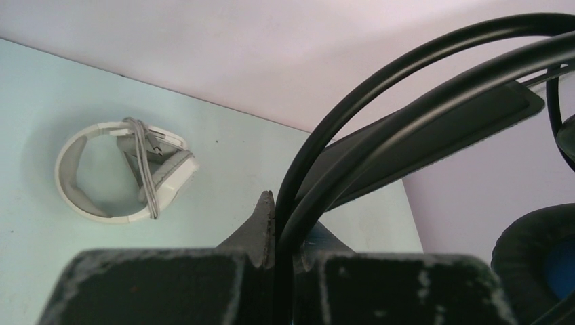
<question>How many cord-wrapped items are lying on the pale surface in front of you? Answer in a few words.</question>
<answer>Just one</answer>
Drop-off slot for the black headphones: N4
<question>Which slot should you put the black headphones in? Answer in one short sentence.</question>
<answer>The black headphones should go in slot N4.</answer>
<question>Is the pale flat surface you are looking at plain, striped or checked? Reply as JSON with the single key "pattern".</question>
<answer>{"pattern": "plain"}</answer>
<question>Which of the spot at pixel 378,89 and the spot at pixel 216,128 is the camera farther from?</question>
<answer>the spot at pixel 216,128</answer>
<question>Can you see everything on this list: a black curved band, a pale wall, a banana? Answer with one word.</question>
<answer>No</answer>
<question>What's the depth to the spot at pixel 525,19, in inches? Round it.</question>
<answer>about 3 inches</answer>
<question>camera to the spot at pixel 226,30 distance pls
Report lengths in inches. Round it.</question>
<answer>about 22 inches</answer>
<question>For this image, is the camera closer to the white-grey headset located at 169,172 or not, when compared with the spot at pixel 207,40? Write 1 for yes and 0 for no.</question>
<answer>1</answer>
